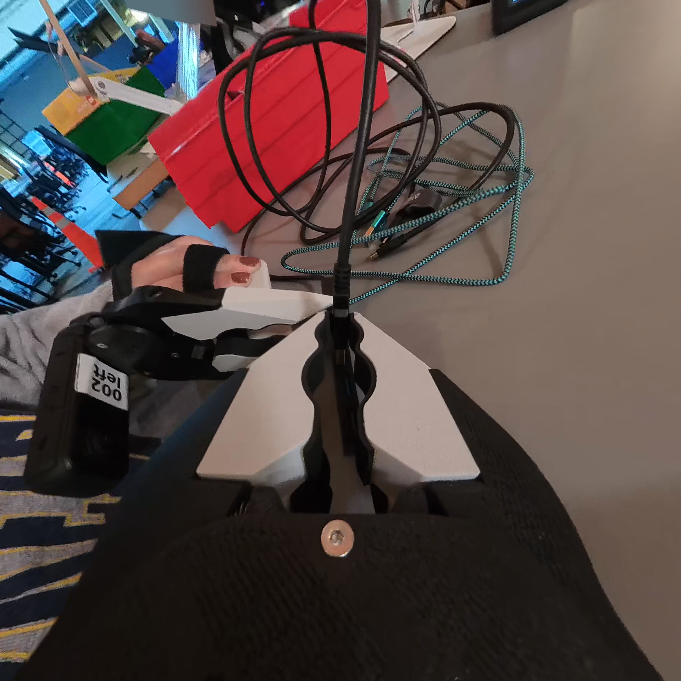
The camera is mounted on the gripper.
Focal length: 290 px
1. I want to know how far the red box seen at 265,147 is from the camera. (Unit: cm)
32.1
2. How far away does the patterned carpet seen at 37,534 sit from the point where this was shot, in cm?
18.0
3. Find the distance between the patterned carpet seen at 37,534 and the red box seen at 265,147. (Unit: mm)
382
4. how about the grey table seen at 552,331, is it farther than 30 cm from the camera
No
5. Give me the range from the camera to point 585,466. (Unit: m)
0.119
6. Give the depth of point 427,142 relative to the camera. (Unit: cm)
28.6
